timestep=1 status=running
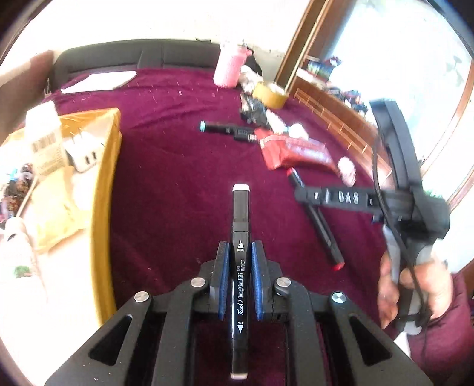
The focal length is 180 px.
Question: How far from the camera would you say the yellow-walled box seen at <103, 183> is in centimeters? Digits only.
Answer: 12.7

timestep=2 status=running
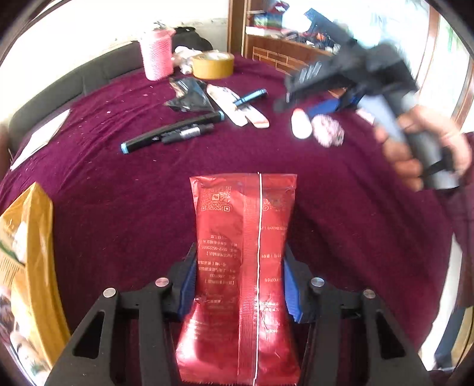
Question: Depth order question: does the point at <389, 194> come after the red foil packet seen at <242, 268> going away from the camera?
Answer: Yes.

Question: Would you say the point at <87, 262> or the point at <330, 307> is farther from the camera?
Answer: point at <87, 262>

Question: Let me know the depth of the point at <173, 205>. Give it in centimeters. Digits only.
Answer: 16.8

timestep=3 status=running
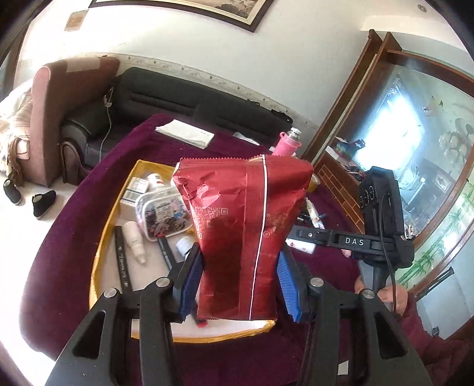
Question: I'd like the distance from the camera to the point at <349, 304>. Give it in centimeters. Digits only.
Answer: 6.1

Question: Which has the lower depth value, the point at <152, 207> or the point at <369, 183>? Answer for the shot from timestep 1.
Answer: point at <152, 207>

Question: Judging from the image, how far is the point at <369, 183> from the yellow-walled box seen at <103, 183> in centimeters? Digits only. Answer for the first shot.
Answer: 52.9

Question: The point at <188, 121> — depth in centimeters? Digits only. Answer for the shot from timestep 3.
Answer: 74.4

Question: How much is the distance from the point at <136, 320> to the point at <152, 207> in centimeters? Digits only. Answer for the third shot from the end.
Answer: 13.2

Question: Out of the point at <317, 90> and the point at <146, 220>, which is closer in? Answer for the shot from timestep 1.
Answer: point at <146, 220>

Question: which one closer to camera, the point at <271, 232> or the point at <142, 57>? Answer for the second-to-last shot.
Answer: point at <271, 232>

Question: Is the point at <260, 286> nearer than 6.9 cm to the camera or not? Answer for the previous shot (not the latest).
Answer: No.

